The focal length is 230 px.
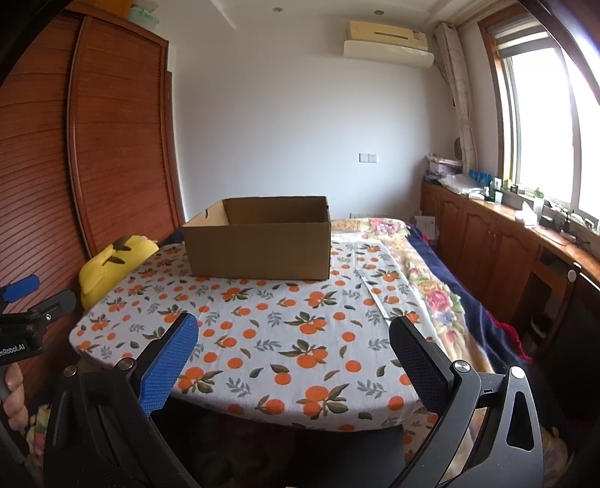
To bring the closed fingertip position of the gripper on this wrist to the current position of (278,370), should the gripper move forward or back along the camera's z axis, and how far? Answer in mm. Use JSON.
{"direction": "forward", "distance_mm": 141}

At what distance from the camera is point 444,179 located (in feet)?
5.36

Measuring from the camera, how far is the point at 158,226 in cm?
115.3

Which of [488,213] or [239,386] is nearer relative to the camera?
[239,386]

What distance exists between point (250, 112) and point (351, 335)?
7.233ft

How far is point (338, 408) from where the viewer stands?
0.696ft

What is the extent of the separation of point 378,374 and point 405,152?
2265mm

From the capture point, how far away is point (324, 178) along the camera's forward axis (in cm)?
215.0

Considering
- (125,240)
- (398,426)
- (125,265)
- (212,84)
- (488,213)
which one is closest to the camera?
(398,426)

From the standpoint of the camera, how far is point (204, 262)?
0.47m

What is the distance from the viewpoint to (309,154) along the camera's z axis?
206.5cm

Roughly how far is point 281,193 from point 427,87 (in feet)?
6.37

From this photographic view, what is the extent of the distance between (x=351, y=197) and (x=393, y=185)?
45.4cm

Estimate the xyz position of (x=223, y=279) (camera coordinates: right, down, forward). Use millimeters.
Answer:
(-152, 66, 482)

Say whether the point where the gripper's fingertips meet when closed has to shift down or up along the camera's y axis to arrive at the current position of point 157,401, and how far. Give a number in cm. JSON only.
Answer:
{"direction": "down", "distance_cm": 2.1}

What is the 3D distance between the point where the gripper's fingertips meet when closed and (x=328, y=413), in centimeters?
17.2

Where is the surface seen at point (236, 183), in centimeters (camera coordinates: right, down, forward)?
(-58.4, -65.5, 223.5)

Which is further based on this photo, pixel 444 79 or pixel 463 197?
pixel 444 79

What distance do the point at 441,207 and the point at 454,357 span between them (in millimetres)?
1638

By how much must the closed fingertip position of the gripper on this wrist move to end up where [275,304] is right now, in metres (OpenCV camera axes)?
(-0.033, 0.063, 0.270)

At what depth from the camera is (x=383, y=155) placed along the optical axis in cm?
200.0

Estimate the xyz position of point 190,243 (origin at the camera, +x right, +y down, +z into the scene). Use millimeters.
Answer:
(-218, -10, 454)

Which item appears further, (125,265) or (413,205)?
(413,205)

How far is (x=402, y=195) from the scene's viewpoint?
2139 mm

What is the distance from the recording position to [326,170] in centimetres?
211.9

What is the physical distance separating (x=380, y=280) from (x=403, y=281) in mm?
49

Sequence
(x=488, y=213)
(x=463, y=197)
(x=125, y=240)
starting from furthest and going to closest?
(x=463, y=197) → (x=488, y=213) → (x=125, y=240)
